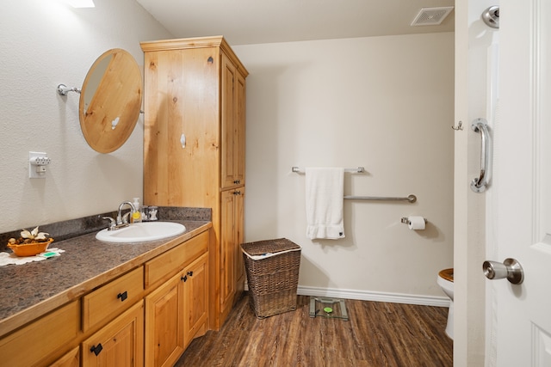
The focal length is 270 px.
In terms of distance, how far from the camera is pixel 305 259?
2.53 metres

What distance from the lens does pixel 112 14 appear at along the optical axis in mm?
1697

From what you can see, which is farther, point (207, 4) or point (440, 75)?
point (440, 75)

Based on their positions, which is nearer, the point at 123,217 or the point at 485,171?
the point at 485,171

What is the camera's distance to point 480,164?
3.45ft

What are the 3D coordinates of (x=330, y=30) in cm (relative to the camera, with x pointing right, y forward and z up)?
(47, 230, 132)

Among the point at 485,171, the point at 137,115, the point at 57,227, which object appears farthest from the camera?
the point at 137,115

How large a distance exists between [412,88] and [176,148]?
6.79 ft

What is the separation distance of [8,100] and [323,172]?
2014 millimetres

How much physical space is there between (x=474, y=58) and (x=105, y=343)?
184 cm

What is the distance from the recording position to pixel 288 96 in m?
2.51

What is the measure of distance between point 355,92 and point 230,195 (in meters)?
1.47

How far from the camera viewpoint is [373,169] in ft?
7.95

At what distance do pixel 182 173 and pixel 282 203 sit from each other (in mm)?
1008

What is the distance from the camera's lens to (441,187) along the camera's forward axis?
2.35 meters

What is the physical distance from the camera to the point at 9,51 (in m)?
1.13

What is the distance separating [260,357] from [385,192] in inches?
65.4

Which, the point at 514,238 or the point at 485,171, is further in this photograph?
the point at 485,171

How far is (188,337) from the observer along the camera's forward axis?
62.5 inches

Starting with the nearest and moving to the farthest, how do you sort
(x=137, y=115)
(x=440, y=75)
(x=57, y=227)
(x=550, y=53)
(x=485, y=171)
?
(x=550, y=53) < (x=485, y=171) < (x=57, y=227) < (x=137, y=115) < (x=440, y=75)

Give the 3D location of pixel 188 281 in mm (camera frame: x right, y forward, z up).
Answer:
(-524, 1610, -594)

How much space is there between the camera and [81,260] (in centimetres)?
106

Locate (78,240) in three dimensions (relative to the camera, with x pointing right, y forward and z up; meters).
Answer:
(-1.01, 1.36, -0.29)
